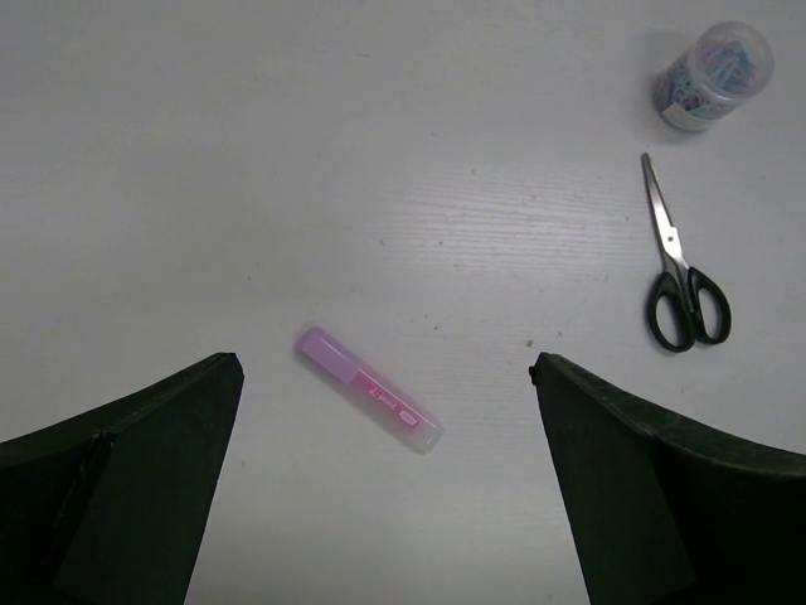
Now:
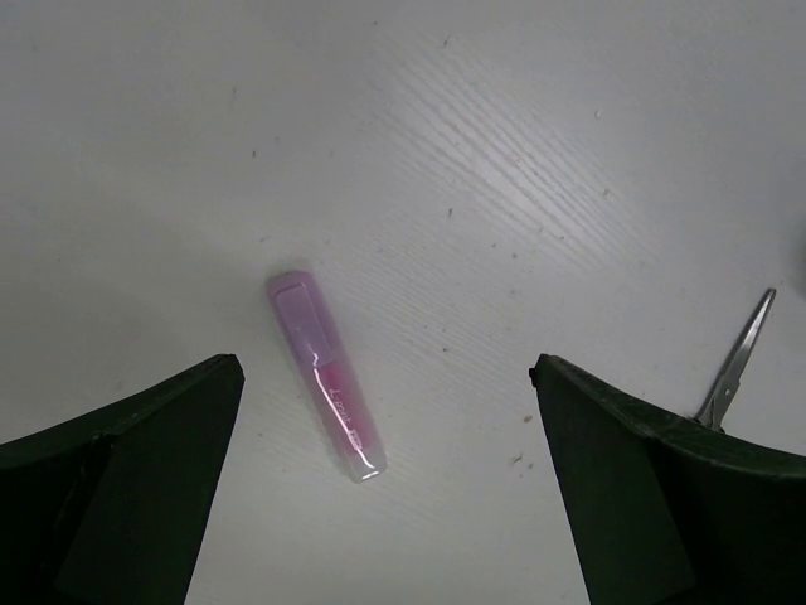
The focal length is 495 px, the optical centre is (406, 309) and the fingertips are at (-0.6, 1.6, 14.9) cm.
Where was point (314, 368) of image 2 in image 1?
[351, 382]
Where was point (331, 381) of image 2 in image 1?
[367, 385]
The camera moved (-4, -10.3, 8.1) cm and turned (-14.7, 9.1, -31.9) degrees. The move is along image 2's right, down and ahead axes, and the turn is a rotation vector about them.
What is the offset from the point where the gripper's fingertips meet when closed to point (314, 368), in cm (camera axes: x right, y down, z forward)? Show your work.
Same point in image 1: (351, 382)
Lens distortion: small
Without the rotation = (351, 382) rotated by (14.7, -9.1, 31.9) degrees = (276, 197)
Disparity in y = 197 − 368 = -171 px
Pixels from centre = 197 − 309 = -112 px
Depth = (focal length × move down − pixels from centre × move ahead) / disparity = (495 × (-10.3) − (-112) × 8.1) / (-171) = (-5098.5 − (-907.2)) / (-171) = -4191.3 / (-171) = 24.5 cm
Right of the camera = (x − centre x) × depth / focal length = (314 − 406) × 24.5 / 495 = -4.6 cm
Down from the camera = (y − centre y) × depth / focal length = (368 − 309) × 24.5 / 495 = 2.9 cm
Offset = (right, down, depth) − fingertips = (-4.6, 2.9, 24.5) − (-0.6, 1.6, 14.9) = (-4.0, 1.3, 9.6) cm
Between the fingers? no
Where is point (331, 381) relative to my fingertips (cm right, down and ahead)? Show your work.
Same point in image 1: (367, 385)
Lens distortion: small
Without the rotation = (367, 385) rotated by (14.7, -9.1, 31.9) degrees = (289, 209)
Disparity in y = 209 − 381 = -172 px
Pixels from centre = 209 − 309 = -100 px
Depth = (focal length × move down − pixels from centre × move ahead) / disparity = (495 × (-10.3) − (-100) × 8.1) / (-172) = (-5098.5 − (-810)) / (-172) = -4288.5 / (-172) = 24.9 cm
Right of the camera = (x − centre x) × depth / focal length = (331 − 406) × 24.9 / 495 = -3.8 cm
Down from the camera = (y − centre y) × depth / focal length = (381 − 309) × 24.9 / 495 = 3.6 cm
Offset = (right, down, depth) − fingertips = (-3.8, 3.6, 24.9) − (-0.6, 1.6, 14.9) = (-3.2, 2.0, 10.0) cm
Between the fingers? no
